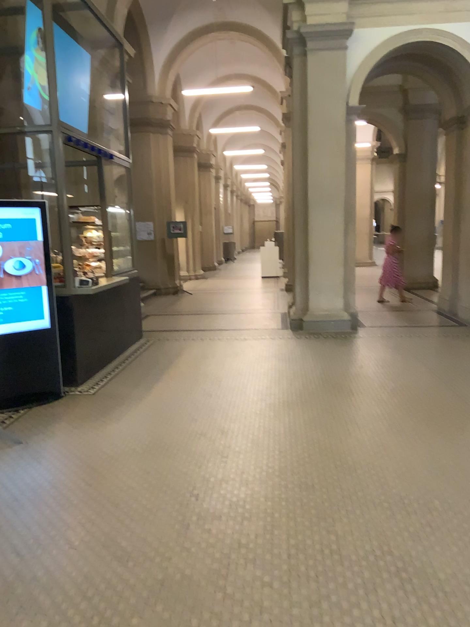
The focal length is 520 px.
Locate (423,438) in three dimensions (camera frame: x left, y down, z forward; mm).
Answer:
(-1322, 893, 3682)

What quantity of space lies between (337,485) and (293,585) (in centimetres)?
93

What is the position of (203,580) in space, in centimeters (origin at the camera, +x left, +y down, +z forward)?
(14, 116, 225)

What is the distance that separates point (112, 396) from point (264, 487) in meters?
2.23

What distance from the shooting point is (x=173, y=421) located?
418 centimetres

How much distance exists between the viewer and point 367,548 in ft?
8.00

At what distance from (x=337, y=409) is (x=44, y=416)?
246 centimetres

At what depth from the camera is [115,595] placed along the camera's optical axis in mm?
2182

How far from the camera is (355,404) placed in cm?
442

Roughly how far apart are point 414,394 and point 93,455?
2.75m

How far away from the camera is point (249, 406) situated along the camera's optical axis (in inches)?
176

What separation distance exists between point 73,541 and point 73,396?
2463mm

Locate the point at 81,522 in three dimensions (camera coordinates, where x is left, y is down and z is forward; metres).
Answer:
(0.82, 1.10, 2.74)

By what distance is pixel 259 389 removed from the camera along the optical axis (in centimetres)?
491

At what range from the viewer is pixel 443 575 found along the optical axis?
88.2 inches

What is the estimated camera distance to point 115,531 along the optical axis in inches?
104

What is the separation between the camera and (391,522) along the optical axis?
266 cm
